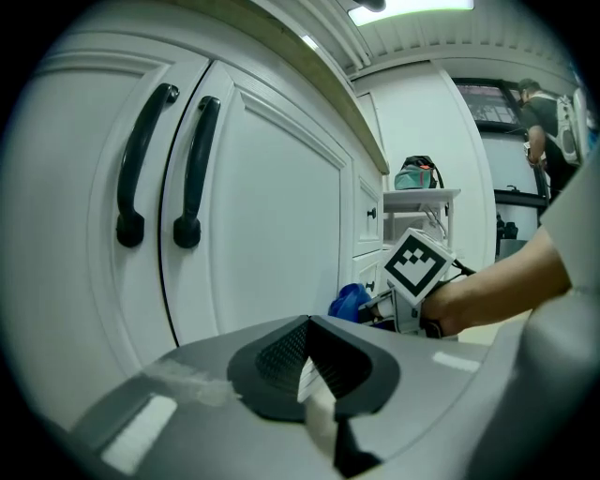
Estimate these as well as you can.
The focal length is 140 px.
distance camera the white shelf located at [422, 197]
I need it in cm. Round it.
Around 65 cm.
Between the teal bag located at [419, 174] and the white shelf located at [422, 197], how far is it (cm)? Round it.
Around 24 cm.
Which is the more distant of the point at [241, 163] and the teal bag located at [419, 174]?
The teal bag located at [419, 174].
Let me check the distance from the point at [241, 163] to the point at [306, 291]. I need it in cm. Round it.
Around 17 cm.
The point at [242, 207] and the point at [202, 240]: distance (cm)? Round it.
Around 4 cm.
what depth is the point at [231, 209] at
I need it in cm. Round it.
Around 11 cm.
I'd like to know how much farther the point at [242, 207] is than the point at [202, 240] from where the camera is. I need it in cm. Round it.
Around 3 cm.
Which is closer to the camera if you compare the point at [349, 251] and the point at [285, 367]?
The point at [285, 367].
